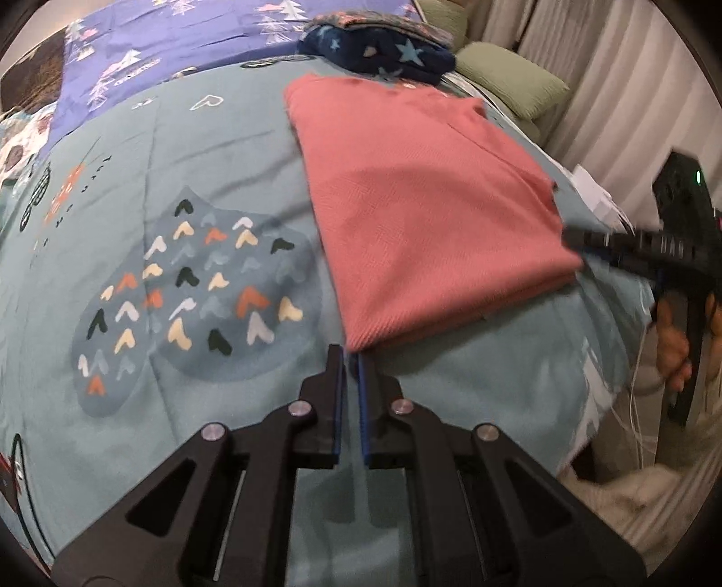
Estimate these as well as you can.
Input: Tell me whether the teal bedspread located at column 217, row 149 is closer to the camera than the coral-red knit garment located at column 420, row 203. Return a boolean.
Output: false
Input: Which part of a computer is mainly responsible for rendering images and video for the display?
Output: The graphics processing unit, or GPU, mainly renders images and video.
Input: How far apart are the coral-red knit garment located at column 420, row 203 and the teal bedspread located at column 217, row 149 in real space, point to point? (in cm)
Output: The distance of the coral-red knit garment located at column 420, row 203 from the teal bedspread located at column 217, row 149 is about 17.6cm.
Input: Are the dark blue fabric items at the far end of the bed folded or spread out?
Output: Folded
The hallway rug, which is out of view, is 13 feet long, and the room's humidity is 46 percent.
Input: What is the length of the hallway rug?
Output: The hallway rug is 13 feet long.
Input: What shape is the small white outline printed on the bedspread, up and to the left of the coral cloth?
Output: Heart
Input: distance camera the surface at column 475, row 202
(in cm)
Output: The distance between the camera and the surface at column 475, row 202 comes out to 15.6cm.
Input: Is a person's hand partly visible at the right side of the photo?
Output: Yes, part of a hand can be seen at the right side.
